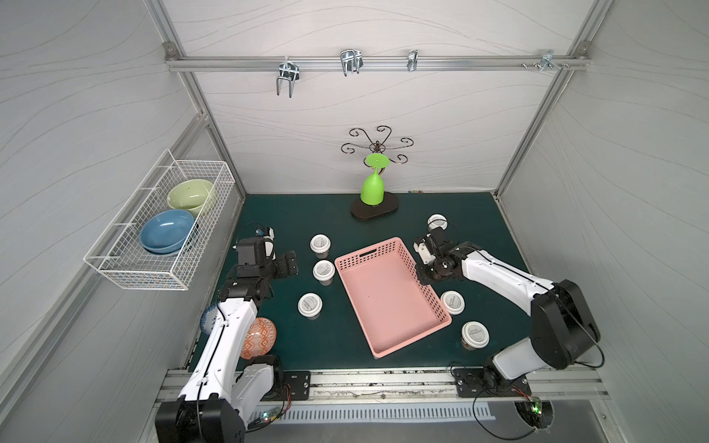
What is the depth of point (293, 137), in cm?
105.5
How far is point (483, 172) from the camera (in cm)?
119.5
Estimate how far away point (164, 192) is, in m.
0.728
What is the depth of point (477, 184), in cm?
125.9
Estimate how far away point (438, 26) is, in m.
0.774
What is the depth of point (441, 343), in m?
0.822
